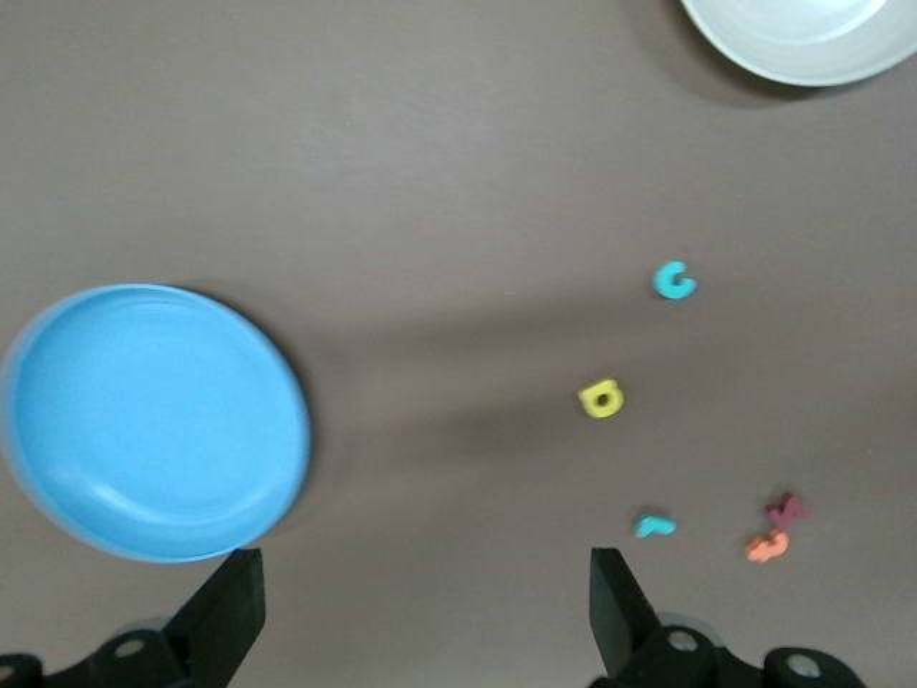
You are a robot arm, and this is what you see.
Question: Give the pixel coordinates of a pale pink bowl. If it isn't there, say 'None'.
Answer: None

